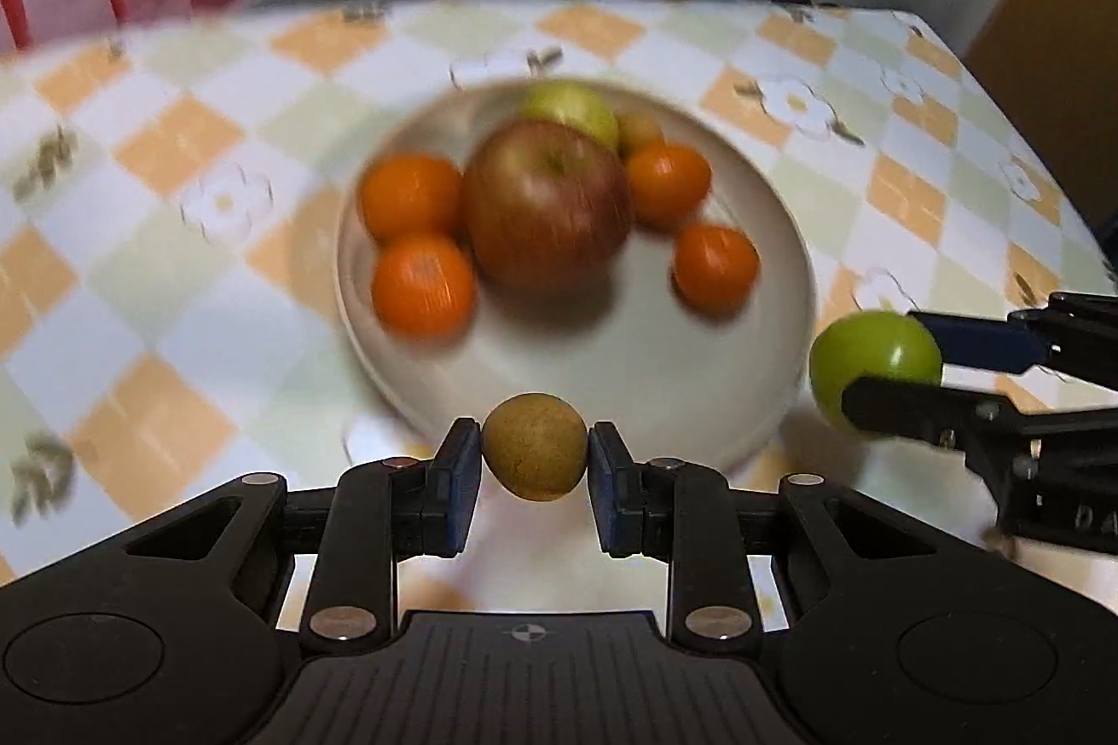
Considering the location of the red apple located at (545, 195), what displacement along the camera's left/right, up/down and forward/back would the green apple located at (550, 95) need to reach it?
Left by 0.3 centimeters; down by 5.2 centimeters; back by 5.3 centimeters
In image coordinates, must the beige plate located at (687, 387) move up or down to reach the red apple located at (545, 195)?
Up
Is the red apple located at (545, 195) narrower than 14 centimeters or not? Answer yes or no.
Yes
